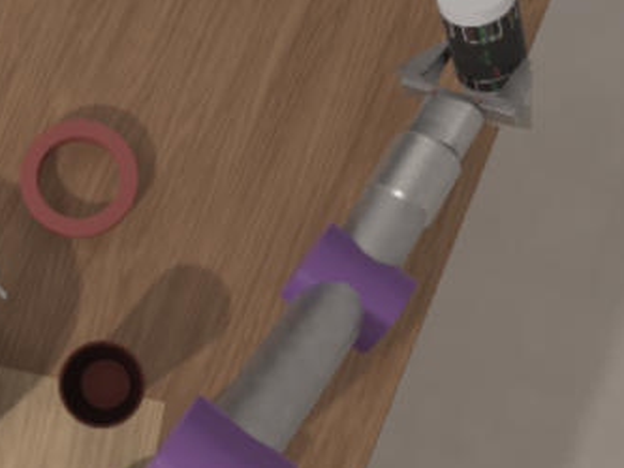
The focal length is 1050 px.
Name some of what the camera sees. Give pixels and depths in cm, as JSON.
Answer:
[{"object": "bottle", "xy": [482, 23], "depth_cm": 77.6}]

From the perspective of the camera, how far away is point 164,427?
930mm

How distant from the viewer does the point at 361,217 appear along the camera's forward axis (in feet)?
2.541

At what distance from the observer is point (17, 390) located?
91.3cm

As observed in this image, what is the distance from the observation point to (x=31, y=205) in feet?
3.000

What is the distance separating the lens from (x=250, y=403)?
65.5 cm

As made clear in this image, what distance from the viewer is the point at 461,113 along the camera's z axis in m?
0.808

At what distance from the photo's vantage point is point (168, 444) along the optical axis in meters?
0.609
